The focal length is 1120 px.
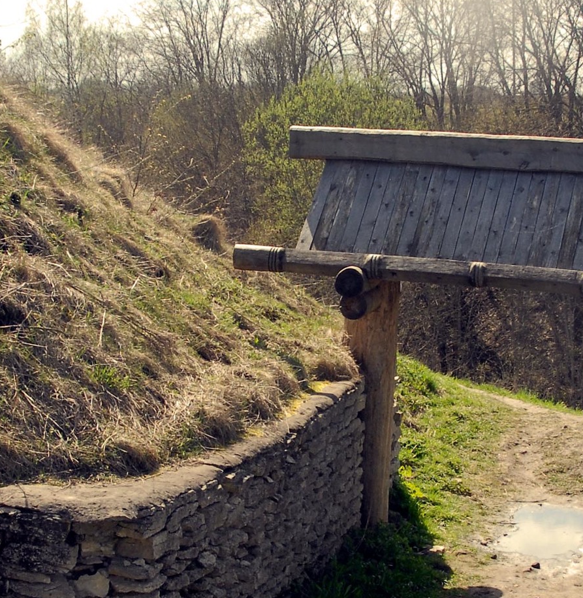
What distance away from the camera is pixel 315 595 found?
8619mm

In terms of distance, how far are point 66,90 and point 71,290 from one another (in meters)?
21.2

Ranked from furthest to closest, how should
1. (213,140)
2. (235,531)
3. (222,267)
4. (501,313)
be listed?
(213,140) → (501,313) → (222,267) → (235,531)

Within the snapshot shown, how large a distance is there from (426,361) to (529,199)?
59.3ft

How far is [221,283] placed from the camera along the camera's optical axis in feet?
37.5

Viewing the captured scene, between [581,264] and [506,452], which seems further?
[506,452]

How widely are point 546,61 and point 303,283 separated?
11.0 meters

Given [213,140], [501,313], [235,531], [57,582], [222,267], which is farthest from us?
[213,140]

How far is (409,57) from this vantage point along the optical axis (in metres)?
31.8

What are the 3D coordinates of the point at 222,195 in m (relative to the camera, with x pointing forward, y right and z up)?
(28.38, -1.74, 2.63)

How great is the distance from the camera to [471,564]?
34.5ft

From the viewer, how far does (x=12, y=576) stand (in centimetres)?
605

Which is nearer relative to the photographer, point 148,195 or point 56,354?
point 56,354

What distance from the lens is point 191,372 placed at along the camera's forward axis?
8.64m

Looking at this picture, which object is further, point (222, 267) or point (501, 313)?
point (501, 313)

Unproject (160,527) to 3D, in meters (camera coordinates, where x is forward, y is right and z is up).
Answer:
(6.25, -0.73, -1.28)

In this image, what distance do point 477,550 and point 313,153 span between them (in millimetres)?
4169

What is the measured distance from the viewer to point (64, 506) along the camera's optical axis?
610 cm

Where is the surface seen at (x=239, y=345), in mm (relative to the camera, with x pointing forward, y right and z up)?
(9778, -452, -407)

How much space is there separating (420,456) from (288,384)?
440 centimetres

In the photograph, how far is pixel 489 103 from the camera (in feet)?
100

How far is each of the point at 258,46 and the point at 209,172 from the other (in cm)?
526

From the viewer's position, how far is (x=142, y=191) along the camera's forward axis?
43.3ft
